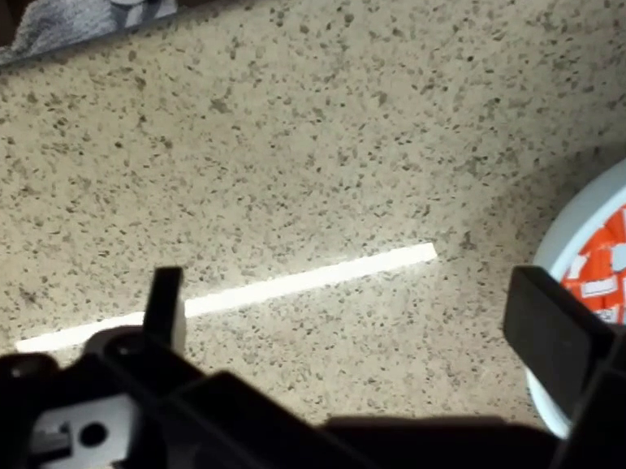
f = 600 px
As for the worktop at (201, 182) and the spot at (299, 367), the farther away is the spot at (299, 367).
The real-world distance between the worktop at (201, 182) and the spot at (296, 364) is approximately 13 cm.
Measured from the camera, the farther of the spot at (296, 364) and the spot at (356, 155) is the spot at (296, 364).
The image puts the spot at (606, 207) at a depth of 25 cm.
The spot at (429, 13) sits 30 cm from the camera.
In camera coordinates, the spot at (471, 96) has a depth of 31 cm.
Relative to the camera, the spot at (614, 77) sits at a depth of 32 cm.
